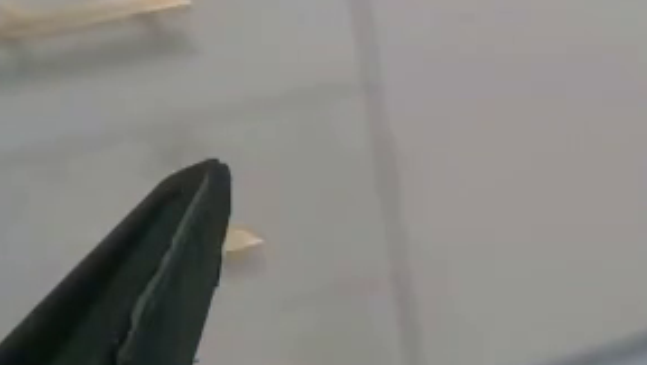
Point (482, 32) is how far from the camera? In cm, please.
roughly 65 cm
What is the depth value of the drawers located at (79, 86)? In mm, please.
roughly 606 mm
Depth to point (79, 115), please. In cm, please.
roughly 62 cm
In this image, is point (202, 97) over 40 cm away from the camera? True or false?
true
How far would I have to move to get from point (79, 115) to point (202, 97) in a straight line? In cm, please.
roughly 9 cm
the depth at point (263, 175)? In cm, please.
roughly 69 cm
